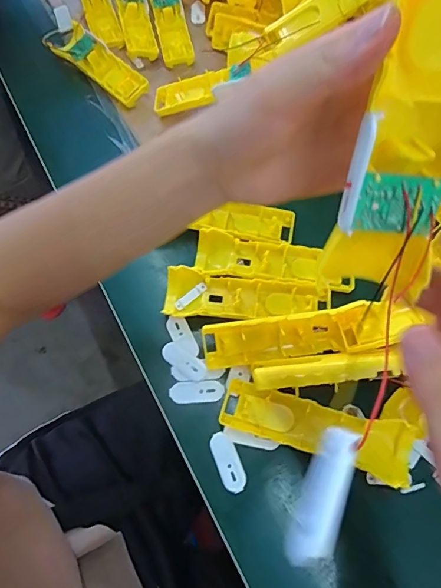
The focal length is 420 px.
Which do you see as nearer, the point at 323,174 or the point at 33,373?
the point at 323,174

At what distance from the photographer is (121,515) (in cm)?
43.0

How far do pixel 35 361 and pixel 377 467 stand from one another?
1.07 m

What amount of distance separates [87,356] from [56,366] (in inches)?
3.57

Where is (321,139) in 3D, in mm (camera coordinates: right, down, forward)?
(49, -76, 207)

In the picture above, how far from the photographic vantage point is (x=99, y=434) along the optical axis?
529 mm

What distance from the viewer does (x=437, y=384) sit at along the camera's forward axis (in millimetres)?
169

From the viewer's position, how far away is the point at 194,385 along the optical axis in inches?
15.77

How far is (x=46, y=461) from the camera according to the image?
471 mm

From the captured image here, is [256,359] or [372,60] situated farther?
[256,359]

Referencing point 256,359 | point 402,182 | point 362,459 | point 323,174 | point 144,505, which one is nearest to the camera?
point 402,182

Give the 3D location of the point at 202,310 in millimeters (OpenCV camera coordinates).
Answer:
(-18, 16, 415)

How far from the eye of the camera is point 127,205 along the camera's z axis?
27.0 cm

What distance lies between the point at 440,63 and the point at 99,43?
53.0cm

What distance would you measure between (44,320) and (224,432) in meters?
0.98

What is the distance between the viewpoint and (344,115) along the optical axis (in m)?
0.20

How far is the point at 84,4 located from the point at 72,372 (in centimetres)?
88.3

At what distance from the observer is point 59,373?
1184mm

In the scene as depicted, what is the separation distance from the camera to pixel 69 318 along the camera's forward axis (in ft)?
4.01

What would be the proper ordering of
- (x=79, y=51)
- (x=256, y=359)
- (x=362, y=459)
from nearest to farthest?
(x=362, y=459) → (x=256, y=359) → (x=79, y=51)

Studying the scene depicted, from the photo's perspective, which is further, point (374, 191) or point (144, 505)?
point (144, 505)

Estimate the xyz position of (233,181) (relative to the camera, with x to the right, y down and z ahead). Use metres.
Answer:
(0.007, -0.059, 0.224)

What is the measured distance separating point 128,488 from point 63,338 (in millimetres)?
847
